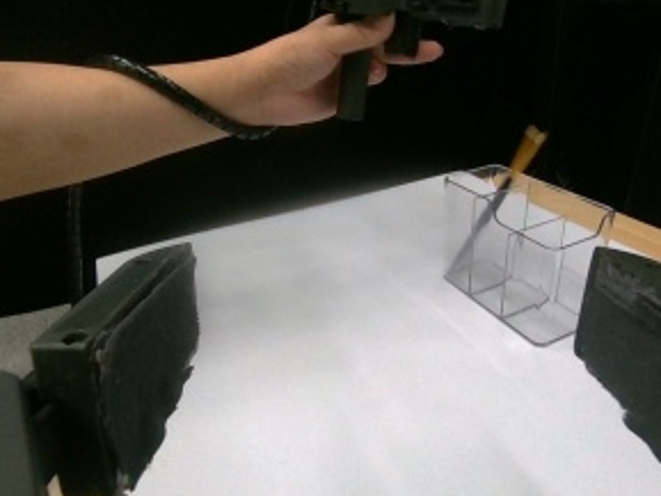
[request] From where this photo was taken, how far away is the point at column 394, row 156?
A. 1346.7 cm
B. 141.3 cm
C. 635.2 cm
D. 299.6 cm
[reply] B. 141.3 cm
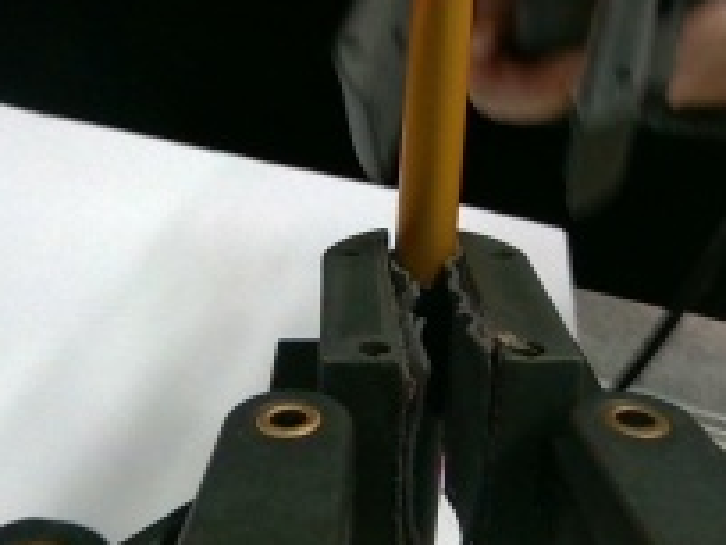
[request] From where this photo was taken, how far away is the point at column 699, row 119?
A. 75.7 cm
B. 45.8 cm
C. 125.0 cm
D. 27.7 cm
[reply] D. 27.7 cm
